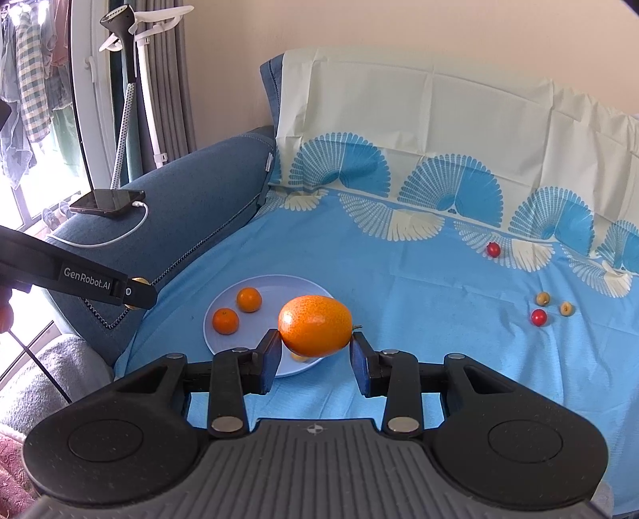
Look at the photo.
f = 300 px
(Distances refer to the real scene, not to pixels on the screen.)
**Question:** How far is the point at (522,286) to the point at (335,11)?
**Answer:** 85.3 cm

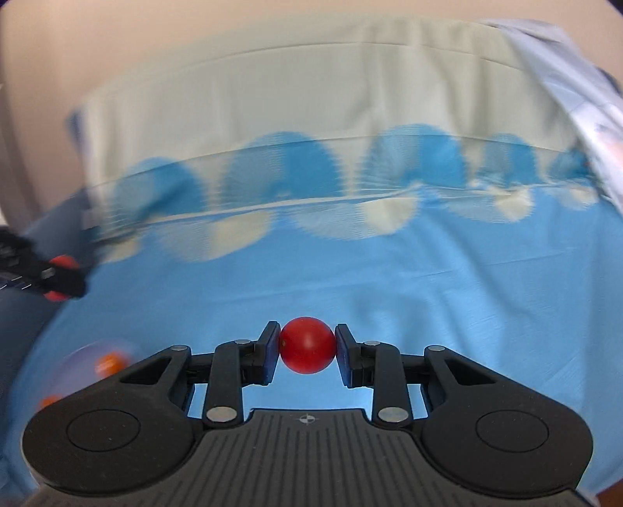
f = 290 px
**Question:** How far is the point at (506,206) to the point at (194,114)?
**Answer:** 67.9 cm

